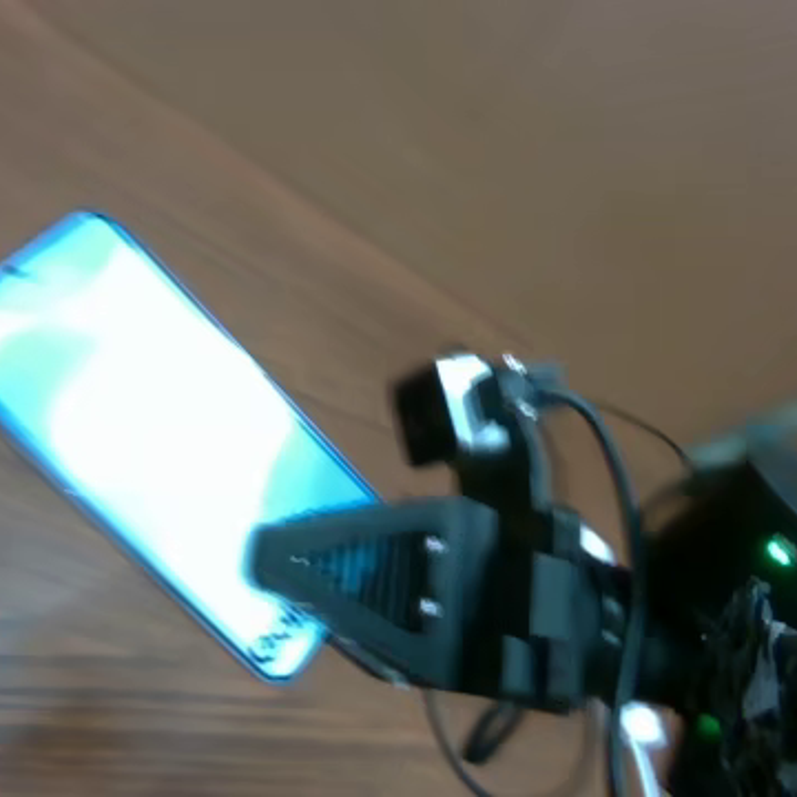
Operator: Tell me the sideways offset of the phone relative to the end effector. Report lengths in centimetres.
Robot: left: 5.8
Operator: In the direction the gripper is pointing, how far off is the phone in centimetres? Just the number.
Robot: 13.4
